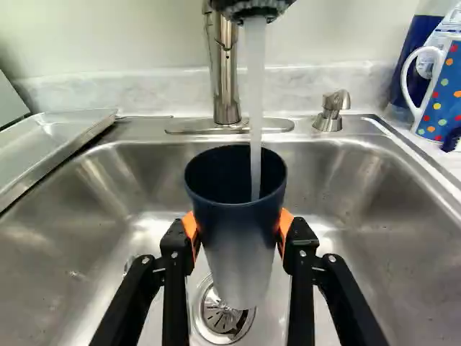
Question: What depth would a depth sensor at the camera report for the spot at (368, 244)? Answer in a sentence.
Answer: I'd say 29.7 centimeters.

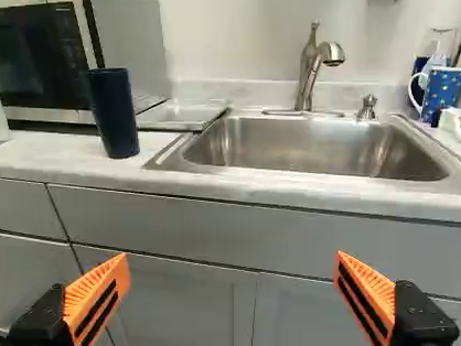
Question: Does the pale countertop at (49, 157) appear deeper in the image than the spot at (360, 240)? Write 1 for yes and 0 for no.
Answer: 1

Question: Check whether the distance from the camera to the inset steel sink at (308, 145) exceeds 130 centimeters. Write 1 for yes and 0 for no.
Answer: 0

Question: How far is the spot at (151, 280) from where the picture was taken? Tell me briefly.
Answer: Roughly 60.7 centimeters from the viewpoint.

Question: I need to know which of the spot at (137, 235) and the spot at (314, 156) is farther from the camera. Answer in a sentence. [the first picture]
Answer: The spot at (137, 235) sits farther back.

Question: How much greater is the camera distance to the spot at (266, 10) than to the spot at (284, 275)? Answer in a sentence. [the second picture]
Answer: The spot at (266, 10) is farther by 37.7 centimeters.

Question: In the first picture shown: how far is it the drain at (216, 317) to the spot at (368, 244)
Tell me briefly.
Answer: 29.5 centimeters

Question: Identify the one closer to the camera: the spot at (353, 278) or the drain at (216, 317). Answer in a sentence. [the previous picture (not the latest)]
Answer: I'd say the spot at (353, 278).

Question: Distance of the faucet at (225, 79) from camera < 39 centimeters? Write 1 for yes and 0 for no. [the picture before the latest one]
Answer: 1

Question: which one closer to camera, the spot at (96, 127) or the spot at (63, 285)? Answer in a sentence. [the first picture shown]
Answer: It looks like the spot at (63, 285) is nearer.

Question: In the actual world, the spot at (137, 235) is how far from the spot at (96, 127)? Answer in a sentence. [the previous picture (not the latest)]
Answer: That's roughly 24.2 centimeters.

